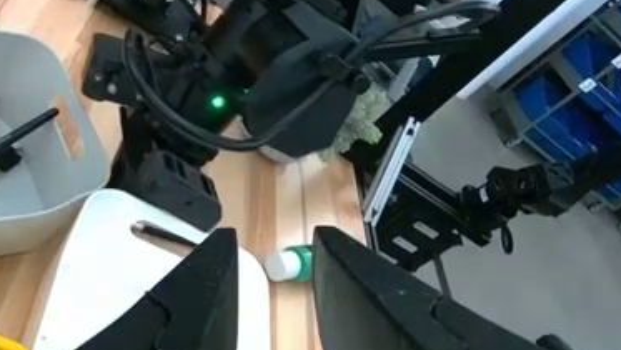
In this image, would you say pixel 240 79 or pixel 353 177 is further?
pixel 353 177

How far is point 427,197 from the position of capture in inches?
33.15

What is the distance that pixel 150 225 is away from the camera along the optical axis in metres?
0.35

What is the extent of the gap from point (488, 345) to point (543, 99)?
495.9 centimetres

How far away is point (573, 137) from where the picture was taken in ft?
14.99

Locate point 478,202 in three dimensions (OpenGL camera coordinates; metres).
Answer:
(0.258, -0.042, -0.890)

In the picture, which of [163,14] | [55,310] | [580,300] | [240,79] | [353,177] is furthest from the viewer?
[580,300]

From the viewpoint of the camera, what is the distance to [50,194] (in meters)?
0.37

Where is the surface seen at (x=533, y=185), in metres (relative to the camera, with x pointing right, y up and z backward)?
(0.318, -0.015, -0.832)

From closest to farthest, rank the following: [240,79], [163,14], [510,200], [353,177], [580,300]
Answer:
[240,79] < [163,14] < [353,177] < [510,200] < [580,300]

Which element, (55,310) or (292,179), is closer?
(55,310)

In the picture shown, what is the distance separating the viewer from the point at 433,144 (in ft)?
12.20

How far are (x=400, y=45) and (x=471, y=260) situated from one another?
253.8cm

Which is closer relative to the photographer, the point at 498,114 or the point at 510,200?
the point at 510,200

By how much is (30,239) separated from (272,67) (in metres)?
0.19

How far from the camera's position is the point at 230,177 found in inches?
22.34

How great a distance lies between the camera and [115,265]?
0.37 meters

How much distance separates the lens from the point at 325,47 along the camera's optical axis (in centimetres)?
29.4

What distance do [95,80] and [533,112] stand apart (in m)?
4.74

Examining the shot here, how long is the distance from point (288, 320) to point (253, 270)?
0.13 m

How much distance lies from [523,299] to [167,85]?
10.314ft

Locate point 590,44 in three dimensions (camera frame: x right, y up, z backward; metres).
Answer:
(2.149, 1.021, -4.488)

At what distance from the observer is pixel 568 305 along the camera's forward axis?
3.50 m
